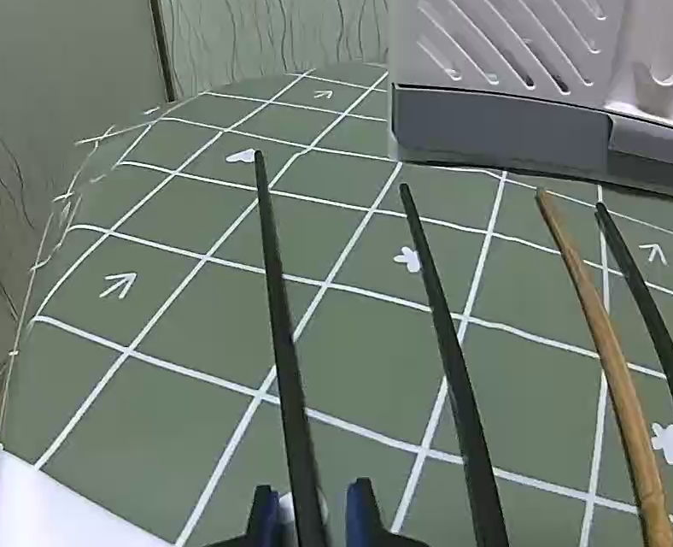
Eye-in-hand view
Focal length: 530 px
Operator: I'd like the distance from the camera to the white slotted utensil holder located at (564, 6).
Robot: 7.6 inches
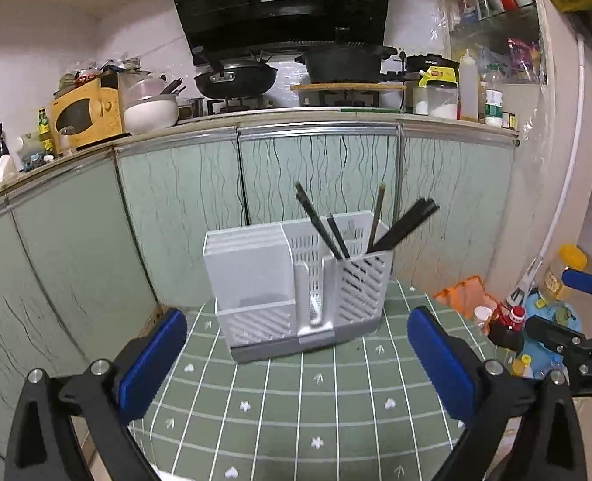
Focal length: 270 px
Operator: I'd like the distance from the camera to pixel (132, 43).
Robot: 38.6 inches
